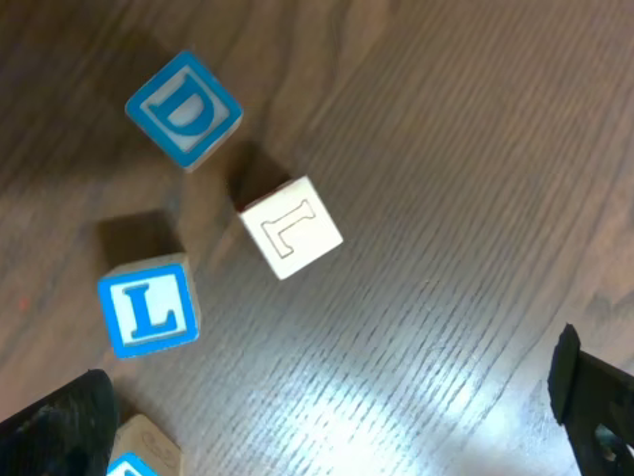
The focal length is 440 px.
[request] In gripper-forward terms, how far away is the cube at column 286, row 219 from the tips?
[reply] around 0.087 metres
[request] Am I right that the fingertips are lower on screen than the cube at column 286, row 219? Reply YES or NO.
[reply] YES
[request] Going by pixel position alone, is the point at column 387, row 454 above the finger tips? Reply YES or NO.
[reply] NO
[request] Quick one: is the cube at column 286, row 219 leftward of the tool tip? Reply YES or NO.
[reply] YES
